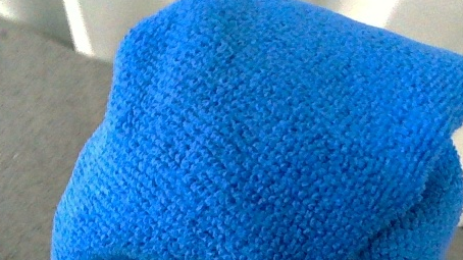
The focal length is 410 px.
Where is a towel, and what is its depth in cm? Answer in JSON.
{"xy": [266, 172], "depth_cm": 7.7}
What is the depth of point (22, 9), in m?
0.484
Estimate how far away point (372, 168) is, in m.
0.077
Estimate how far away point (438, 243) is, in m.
0.086
